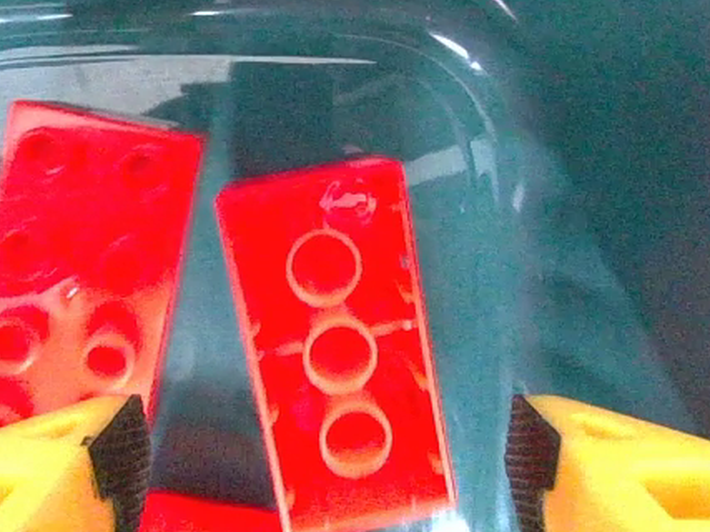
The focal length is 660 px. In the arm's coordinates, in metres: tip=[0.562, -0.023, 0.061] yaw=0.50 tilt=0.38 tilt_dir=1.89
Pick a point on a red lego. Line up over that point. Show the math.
Red lego: at (335, 339)
Spot straight below the gripper: (320, 372)
Offset right in the picture ≈ 0.003 m
Offset up in the picture ≈ 0.005 m
Picture right, in the arm's axes = (cos(yaw), sin(yaw)) = (cos(0.50), sin(0.50)) = (0.878, 0.479)
Picture up, in the arm's axes = (-sin(yaw), cos(yaw)) = (-0.479, 0.878)
Move = offset right · picture right + offset up · picture up = 0.003 · (0.878, 0.479) + 0.005 · (-0.479, 0.878) = (0.000, 0.006) m
Goal = tip + move = (0.562, -0.023) + (0.000, 0.006) = (0.562, -0.017) m
Distance to move = √(0.000² + 0.006²) = 0.006 m
Lined up already (within 0.02 m)? 0.006 < 0.02, so yes
